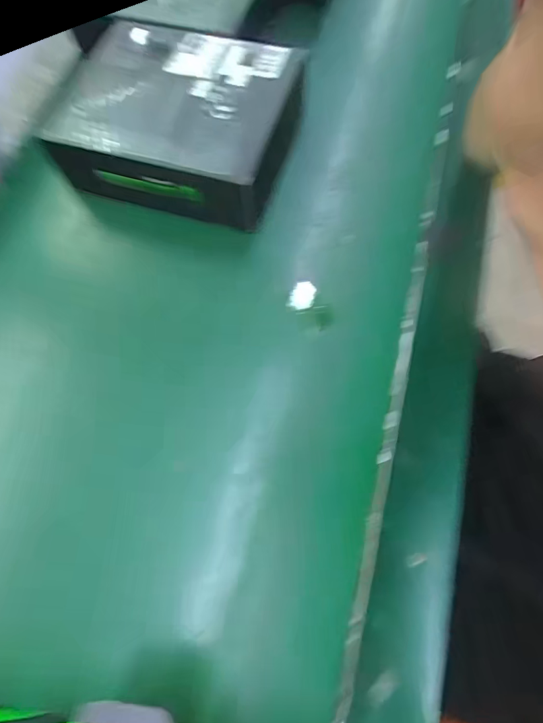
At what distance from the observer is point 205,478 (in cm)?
53.3

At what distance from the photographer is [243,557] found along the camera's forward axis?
0.525m

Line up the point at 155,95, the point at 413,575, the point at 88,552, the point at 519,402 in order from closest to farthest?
1. the point at 413,575
2. the point at 155,95
3. the point at 519,402
4. the point at 88,552

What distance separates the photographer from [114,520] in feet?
1.698

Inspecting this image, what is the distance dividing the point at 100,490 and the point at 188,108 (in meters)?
0.448

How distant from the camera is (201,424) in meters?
0.516

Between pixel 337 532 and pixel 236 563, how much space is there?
0.140m

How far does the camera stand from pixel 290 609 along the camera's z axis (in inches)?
19.71

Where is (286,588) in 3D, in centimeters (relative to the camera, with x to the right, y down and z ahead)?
(2.0, 29.3, 51.1)

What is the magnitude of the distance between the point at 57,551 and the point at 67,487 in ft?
0.252

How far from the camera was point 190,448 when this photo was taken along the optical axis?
1.726 ft

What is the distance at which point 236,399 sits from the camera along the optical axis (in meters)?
0.501

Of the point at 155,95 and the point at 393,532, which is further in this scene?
the point at 155,95

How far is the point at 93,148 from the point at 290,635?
56.0cm

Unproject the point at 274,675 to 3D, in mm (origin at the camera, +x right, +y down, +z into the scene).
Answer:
(4, 372, 468)

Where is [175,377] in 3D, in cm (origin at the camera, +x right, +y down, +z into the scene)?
(-11.9, 2.0, 48.9)

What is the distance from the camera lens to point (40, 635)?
1.522 ft

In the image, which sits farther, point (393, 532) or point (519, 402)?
point (519, 402)

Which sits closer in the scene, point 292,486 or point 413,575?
point 413,575

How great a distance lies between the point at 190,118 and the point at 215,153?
0.115 feet

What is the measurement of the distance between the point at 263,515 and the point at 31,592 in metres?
0.292

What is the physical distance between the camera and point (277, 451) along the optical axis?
0.522 m

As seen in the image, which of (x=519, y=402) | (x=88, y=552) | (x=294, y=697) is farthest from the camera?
(x=88, y=552)
